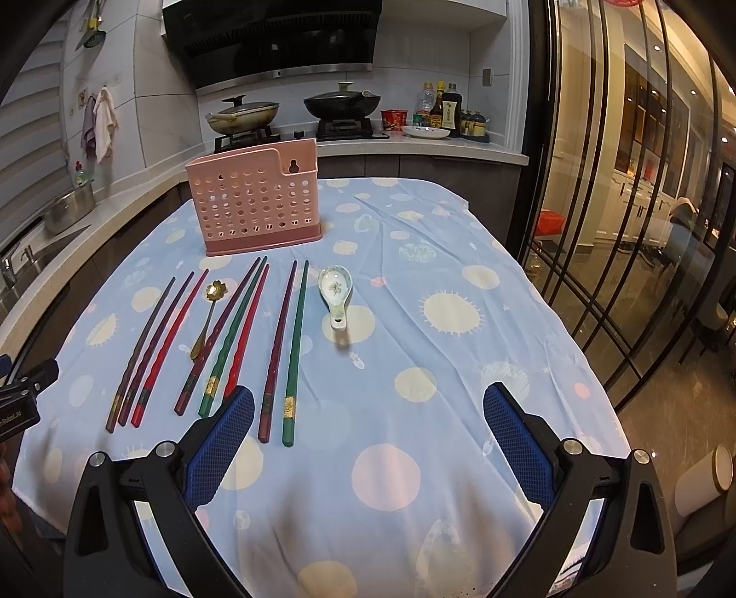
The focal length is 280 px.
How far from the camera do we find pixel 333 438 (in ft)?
0.61

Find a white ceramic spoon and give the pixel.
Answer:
[336, 295]

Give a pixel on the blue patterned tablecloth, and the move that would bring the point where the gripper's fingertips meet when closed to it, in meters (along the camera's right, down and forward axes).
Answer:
(413, 330), offset (0.041, -0.016, 0.140)

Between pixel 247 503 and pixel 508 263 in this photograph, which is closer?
pixel 247 503

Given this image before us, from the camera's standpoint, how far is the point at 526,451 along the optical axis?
75 mm

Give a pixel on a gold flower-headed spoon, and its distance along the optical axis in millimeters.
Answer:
(207, 317), 280 millimeters

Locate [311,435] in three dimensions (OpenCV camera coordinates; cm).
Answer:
(-4.2, 9.0, 18.8)

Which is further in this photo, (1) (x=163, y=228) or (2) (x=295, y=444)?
(1) (x=163, y=228)

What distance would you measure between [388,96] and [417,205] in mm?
1100

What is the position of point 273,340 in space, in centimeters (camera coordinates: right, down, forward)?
(-9.0, 3.0, 25.8)

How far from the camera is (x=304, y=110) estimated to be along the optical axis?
1.16 m

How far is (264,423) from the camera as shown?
7.48 inches

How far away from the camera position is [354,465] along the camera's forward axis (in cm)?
17.1

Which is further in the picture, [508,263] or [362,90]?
[362,90]

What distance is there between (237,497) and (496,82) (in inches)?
60.10

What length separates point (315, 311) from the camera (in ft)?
0.95

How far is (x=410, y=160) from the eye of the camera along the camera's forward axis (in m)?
0.89

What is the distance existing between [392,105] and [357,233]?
1.23 m

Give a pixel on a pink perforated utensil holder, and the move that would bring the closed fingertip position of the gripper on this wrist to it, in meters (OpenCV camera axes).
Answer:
(257, 202), offset (-0.154, -0.182, 0.220)

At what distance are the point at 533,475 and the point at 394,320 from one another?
0.22m

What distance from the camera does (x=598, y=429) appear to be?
0.17 metres
